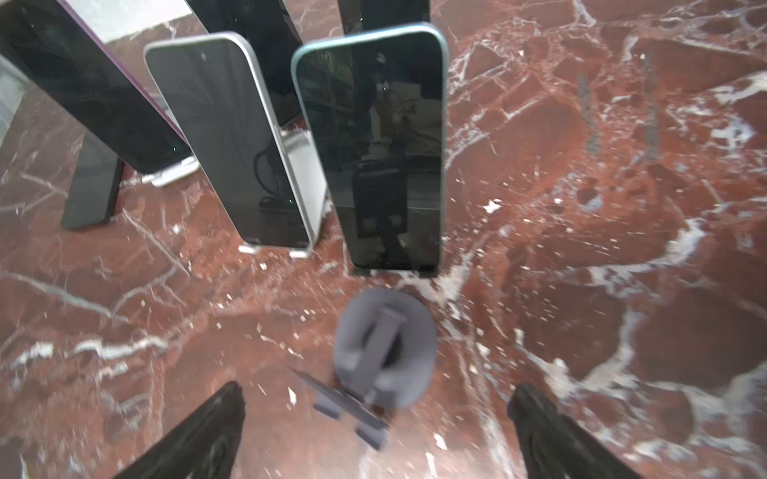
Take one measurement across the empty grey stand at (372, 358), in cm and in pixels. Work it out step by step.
Real size ~ 8.2 cm
Endpoints: (335, 329), (420, 397)
Size in the image = sqrt((420 - 335)**2 + (397 - 329)**2) = 109 px
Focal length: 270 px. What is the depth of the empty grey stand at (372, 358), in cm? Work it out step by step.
Distance = focal length * real size / size in the image = 270 * 8.2 / 109 = 20.3 cm
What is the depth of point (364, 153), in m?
0.149
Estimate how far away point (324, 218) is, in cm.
26.6
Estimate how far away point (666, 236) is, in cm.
20.0
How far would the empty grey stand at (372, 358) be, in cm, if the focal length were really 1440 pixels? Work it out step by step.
Distance = focal length * real size / size in the image = 1440 * 8.2 / 109 = 108.3 cm
